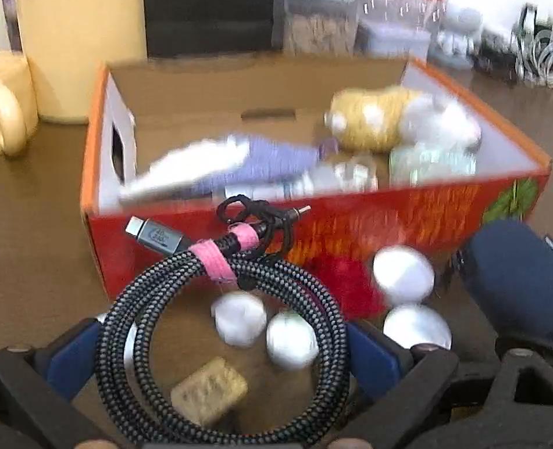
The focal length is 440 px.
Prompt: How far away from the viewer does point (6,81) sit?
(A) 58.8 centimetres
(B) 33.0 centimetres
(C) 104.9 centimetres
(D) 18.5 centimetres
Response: B

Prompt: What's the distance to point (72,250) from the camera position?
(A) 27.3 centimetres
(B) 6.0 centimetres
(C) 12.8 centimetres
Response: A

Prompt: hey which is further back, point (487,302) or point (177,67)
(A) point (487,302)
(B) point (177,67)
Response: B

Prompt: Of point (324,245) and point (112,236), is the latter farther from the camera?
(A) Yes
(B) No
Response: B

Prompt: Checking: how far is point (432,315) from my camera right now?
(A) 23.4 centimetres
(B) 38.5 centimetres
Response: A

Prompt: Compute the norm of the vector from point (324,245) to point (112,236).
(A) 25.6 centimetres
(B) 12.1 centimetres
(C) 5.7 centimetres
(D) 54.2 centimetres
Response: B

